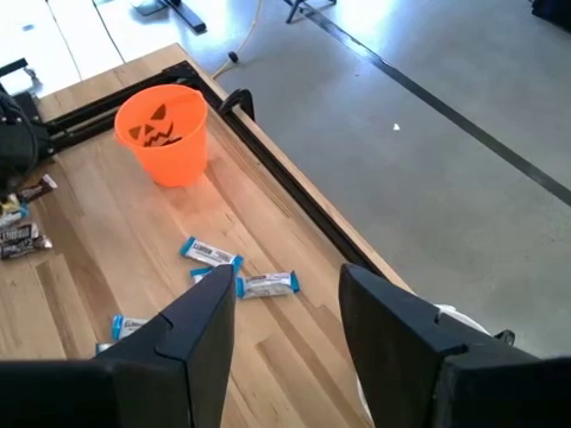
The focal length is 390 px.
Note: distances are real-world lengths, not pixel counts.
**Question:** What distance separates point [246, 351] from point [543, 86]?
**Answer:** 2.320 m

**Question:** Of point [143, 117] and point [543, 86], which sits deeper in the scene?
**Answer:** point [543, 86]

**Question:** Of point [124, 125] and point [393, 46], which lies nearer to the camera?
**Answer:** point [124, 125]

